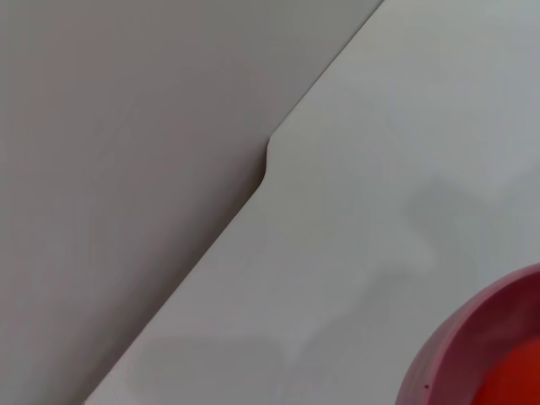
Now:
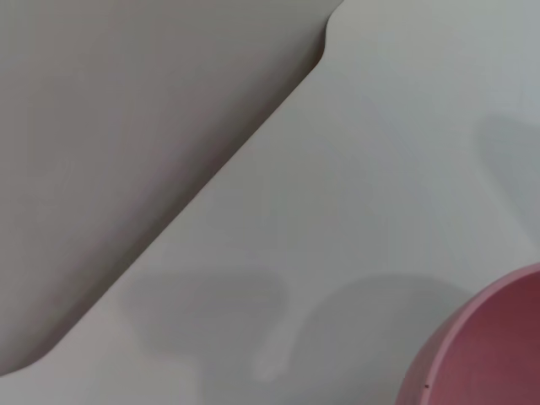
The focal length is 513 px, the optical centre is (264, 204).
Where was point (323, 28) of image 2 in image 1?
[264, 149]
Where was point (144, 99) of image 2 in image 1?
[76, 254]
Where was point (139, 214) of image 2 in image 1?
[83, 358]
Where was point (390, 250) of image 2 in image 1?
[334, 383]
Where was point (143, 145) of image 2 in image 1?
[79, 295]
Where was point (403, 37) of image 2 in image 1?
[338, 156]
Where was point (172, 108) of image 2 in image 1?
[108, 254]
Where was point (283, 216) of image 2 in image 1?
[227, 351]
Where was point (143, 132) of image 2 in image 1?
[79, 283]
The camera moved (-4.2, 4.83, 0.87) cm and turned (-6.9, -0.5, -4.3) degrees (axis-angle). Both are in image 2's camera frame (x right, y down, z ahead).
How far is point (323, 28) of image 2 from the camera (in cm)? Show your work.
Match in image 1: (264, 149)
Lens distortion: small
Without the rotation = (264, 149) rotated by (6.9, 0.5, 4.3) degrees = (275, 86)
Parallax in y = 86 − 28 = 58 px
Pixels from centre = 86 − 204 = -118 px
Depth = (focal length × move down − pixels from centre × move ahead) / parallax = (513 × 4.83 − (-118) × 0.87) / 58 = (2477.79 − (-102.66)) / 58 = 2580.45 / 58 = 44.5 cm
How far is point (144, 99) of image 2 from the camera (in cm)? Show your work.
Match in image 1: (76, 254)
Lens distortion: small
Without the rotation = (76, 254) rotated by (6.9, 0.5, 4.3) degrees = (81, 178)
Parallax in y = 178 − 99 = 79 px
Pixels from centre = 178 − 204 = -26 px
Depth = (focal length × move down − pixels from centre × move ahead) / parallax = (513 × 4.83 − (-26) × 0.87) / 79 = (2477.79 − (-22.62)) / 79 = 2500.41 / 79 = 31.7 cm
